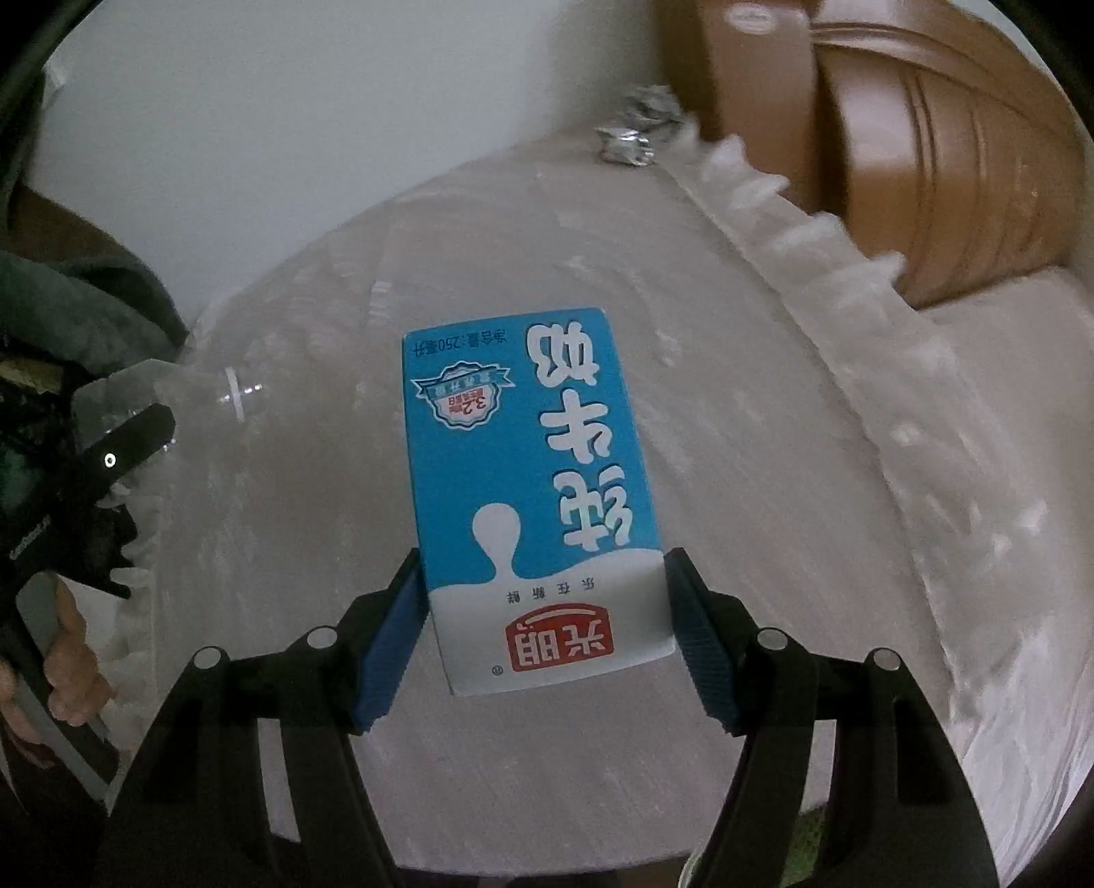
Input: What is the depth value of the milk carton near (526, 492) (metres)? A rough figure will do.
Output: It's 0.11 m away.
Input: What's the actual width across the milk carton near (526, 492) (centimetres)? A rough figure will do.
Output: 6 cm, roughly.
